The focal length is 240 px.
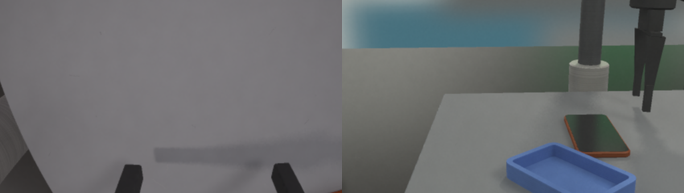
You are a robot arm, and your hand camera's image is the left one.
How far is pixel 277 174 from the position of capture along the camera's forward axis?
11.8 cm

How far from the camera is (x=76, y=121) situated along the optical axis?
0.144 meters

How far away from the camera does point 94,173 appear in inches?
6.34

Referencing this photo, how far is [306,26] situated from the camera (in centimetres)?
11.3

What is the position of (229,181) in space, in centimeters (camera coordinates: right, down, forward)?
(4.0, 5.9, 15.7)

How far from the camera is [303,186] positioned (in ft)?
0.516

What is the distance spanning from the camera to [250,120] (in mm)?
137

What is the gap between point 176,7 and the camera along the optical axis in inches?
4.53

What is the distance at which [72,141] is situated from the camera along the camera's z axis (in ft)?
0.495

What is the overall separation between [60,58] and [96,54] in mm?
23

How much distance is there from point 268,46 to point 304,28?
0.93 inches

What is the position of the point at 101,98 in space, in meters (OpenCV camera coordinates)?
(-0.040, 0.001, 0.137)

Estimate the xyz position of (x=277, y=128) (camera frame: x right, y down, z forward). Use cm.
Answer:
(6.5, 1.9, 13.8)

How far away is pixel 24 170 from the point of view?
112.6 centimetres
